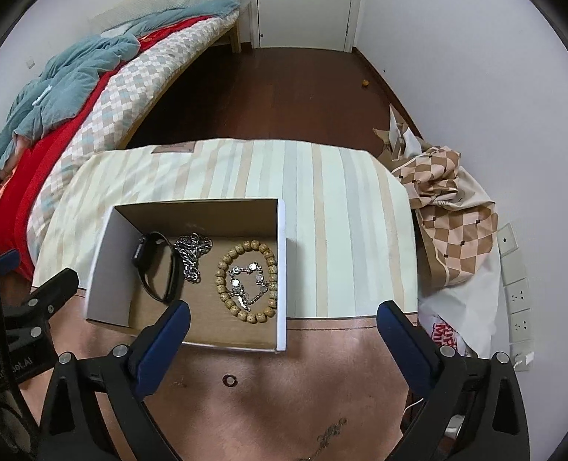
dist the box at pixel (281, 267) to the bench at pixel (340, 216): 12.8 centimetres
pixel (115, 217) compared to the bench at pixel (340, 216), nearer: pixel (115, 217)
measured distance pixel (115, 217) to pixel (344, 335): 26.1 centimetres
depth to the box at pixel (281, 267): 16.0 centimetres
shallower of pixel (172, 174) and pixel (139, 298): pixel (139, 298)
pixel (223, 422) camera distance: 15.7 centimetres
